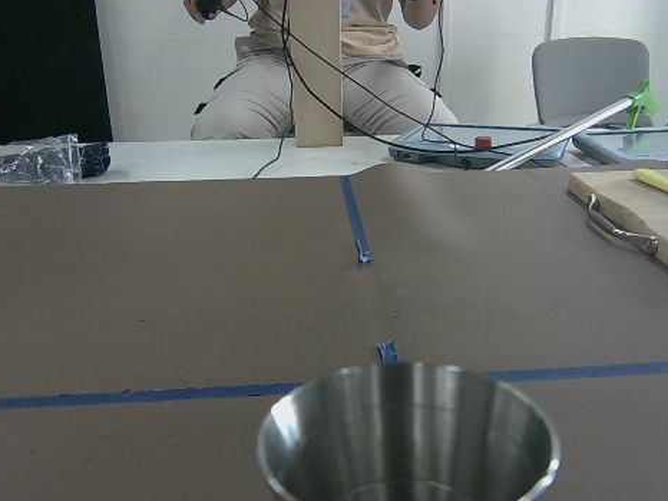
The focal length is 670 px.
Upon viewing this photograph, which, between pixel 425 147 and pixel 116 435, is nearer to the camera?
pixel 116 435

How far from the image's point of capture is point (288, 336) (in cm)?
38.7

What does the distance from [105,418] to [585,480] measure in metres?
0.216

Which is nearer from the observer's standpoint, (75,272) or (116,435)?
(116,435)

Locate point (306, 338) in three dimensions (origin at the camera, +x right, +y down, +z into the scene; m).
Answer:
(-0.016, 0.050, 0.385)

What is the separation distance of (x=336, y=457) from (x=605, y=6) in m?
2.687

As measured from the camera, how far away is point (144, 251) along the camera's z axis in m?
0.516

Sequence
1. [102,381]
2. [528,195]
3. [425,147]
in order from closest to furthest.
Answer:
[102,381]
[528,195]
[425,147]

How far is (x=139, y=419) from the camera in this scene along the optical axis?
0.316 m

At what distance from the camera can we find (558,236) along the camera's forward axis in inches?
20.79

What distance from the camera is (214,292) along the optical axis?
44.6cm

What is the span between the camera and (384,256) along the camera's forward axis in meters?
0.498

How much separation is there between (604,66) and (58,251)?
2.040m

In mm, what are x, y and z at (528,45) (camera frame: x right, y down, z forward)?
(744, -786, 2527)

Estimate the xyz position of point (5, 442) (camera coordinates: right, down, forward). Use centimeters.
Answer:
(-14.7, 8.6, 30.3)

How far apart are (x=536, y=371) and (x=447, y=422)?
143 mm

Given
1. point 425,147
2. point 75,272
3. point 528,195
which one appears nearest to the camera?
point 75,272

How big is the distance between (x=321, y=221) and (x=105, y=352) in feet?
0.804

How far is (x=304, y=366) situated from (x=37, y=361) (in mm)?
147

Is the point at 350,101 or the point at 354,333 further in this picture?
the point at 350,101

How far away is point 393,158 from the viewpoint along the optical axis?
47.11 inches

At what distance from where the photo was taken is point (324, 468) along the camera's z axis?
0.712 feet

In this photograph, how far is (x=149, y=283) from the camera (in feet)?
1.514
